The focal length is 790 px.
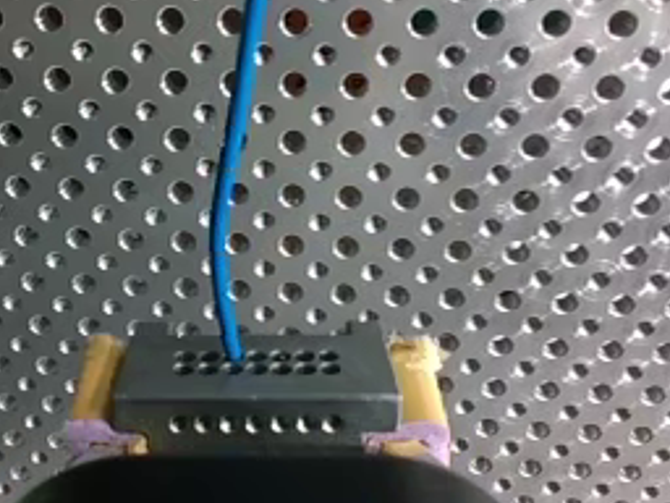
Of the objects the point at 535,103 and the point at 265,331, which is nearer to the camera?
the point at 535,103

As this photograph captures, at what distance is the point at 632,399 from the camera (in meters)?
0.322

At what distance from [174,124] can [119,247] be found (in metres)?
0.054

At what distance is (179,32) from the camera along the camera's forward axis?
0.828ft

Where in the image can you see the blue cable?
(229, 179)

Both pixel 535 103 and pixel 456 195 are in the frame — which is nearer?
pixel 535 103

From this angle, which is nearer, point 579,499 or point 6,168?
point 6,168

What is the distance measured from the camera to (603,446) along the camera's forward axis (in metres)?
0.334

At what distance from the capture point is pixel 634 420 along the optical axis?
32.8 cm

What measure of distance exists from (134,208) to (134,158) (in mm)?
19

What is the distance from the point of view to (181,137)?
275 millimetres

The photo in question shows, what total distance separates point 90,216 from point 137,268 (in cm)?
2.7

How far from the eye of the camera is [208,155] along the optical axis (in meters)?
0.272

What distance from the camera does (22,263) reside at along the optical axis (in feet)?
0.958

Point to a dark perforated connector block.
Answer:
(307, 396)

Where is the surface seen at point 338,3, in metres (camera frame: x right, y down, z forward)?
(0.001, -0.078, 0.249)

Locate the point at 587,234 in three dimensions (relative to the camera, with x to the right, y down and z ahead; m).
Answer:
(0.088, -0.006, 0.288)

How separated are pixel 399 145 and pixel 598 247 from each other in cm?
8.0

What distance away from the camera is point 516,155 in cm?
27.4
